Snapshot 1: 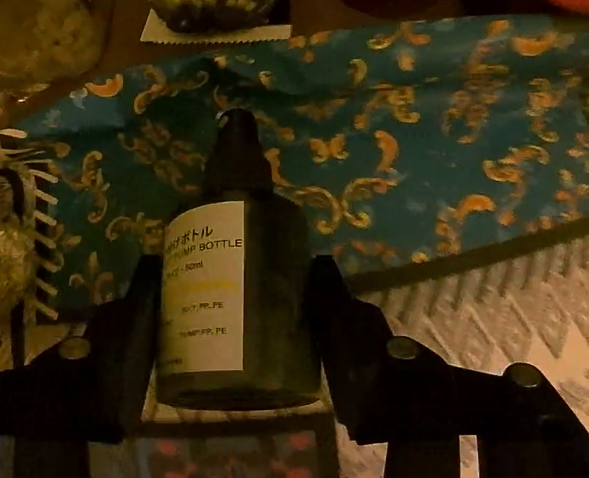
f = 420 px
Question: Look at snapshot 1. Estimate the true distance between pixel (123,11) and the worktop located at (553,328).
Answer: 23.3 centimetres

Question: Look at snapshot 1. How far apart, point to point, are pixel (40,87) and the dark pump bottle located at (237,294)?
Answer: 14.2 centimetres

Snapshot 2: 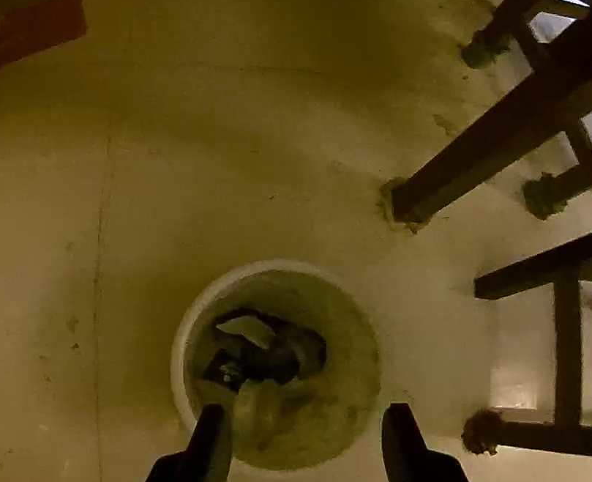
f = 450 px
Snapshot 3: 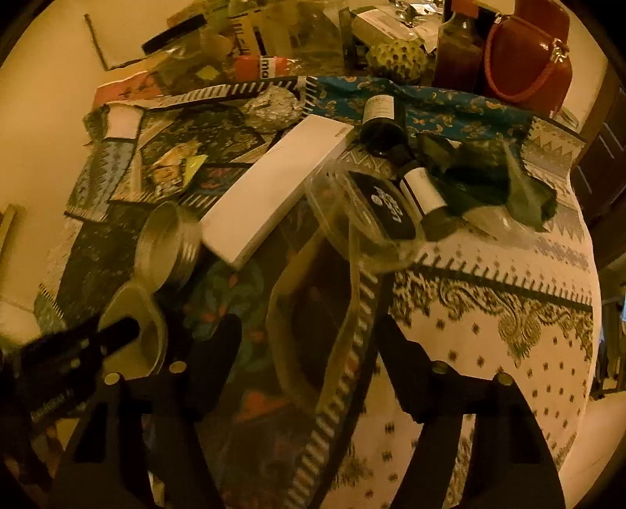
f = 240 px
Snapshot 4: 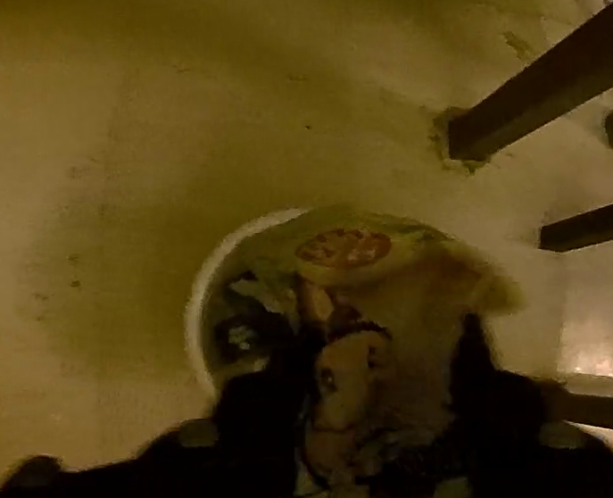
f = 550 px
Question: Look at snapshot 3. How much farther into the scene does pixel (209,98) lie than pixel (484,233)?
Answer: 7.1 centimetres

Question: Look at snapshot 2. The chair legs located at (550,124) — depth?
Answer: 33.1 centimetres

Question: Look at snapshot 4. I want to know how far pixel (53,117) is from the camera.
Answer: 50.0 centimetres

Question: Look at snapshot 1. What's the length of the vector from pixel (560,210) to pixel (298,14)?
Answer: 13.9 centimetres

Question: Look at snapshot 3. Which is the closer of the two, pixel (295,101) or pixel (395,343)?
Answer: pixel (395,343)

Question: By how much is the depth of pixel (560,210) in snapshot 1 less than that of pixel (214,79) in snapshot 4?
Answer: 39.8 centimetres

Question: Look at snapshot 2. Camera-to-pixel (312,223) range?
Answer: 53.9 centimetres

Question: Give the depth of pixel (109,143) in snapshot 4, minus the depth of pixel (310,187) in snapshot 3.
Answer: 33.8 centimetres

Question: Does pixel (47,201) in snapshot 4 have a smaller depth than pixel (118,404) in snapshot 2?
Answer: no

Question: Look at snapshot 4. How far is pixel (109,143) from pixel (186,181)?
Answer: 8.8 centimetres

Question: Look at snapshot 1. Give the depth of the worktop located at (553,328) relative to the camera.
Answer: 13.6 centimetres

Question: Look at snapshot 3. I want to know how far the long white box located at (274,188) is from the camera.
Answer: 17.3 centimetres

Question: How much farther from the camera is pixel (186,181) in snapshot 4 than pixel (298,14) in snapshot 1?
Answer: 35.6 centimetres

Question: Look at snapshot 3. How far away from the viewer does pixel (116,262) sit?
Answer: 19.7 centimetres

